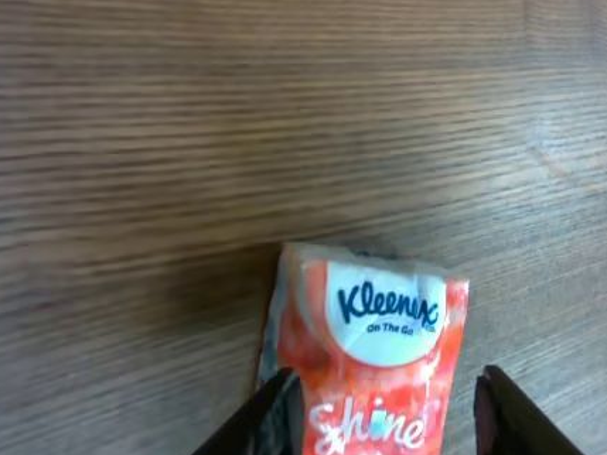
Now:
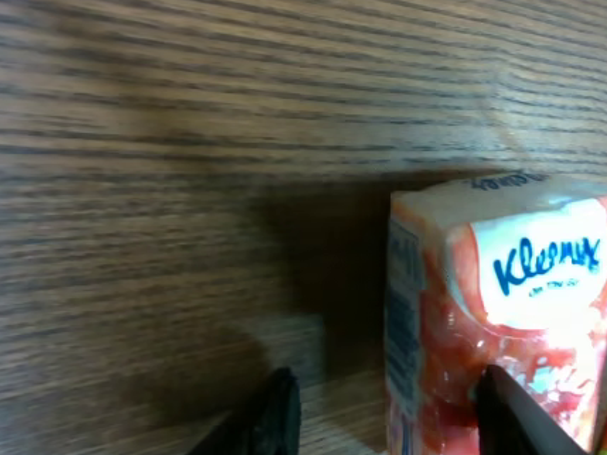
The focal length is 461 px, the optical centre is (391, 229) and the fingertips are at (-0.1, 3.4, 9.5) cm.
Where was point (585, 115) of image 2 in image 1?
[602, 141]
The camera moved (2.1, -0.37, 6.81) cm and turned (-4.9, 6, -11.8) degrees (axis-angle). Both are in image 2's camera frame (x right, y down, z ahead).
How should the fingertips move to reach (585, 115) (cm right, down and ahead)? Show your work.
Same point in image 1: (602, 141)
Lens distortion: small
Corrected for the turn = (602, 141) rotated by (4.9, -6, 11.8) degrees = (566, 144)
Parallax in y = 144 - 115 = 29 px
Pixels from centre = 144 - 229 = -85 px
Depth = (focal length * move down - pixels from centre * move ahead) / parallax = (461 * (-0.37) - (-85) * 6.81) / 29 = (-170.57 - (-578.85)) / 29 = 408.28 / 29 = 14.1 cm
Right of the camera = (x - centre x) * depth / focal length = (585 - 391) * 14.1 / 461 = 5.9 cm
Down from the camera = (y - centre y) * depth / focal length = (115 - 229) * 14.1 / 461 = -3.5 cm
Offset = (right, down, depth) - fingertips = (5.9, -3.5, 14.1) - (-0.1, 3.4, 9.5) = (6.0, -6.9, 4.6) cm
Would the fingertips close on that exact spot? no
